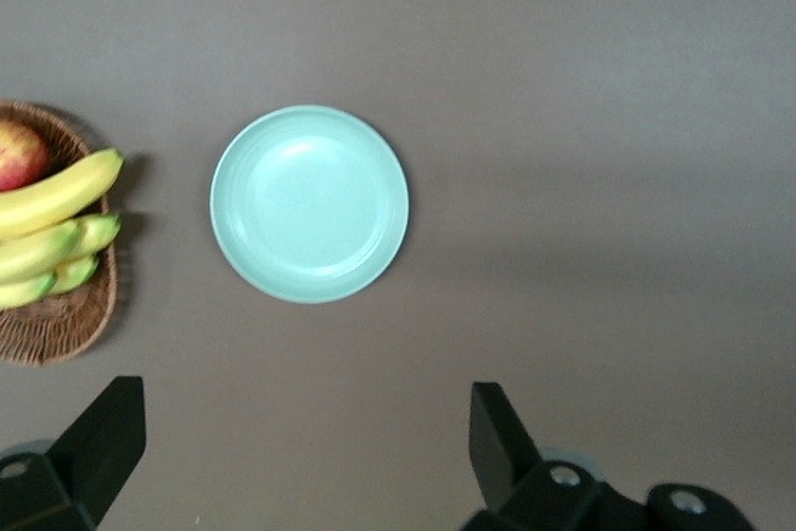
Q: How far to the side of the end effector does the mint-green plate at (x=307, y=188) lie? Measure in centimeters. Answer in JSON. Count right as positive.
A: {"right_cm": -2.7}
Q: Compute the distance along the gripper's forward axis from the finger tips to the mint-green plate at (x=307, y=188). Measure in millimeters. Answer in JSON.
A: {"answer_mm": 416}
